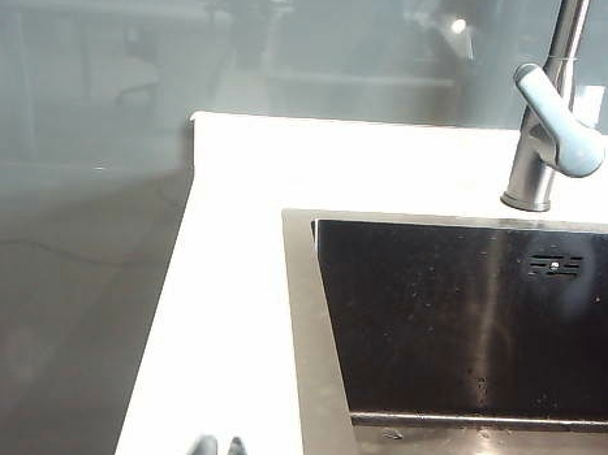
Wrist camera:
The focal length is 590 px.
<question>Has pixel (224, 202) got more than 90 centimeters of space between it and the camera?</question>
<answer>no</answer>
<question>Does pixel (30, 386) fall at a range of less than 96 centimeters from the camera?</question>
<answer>yes</answer>
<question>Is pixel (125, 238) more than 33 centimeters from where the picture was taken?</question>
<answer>yes</answer>
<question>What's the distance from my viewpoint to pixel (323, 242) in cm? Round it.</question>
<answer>51</answer>
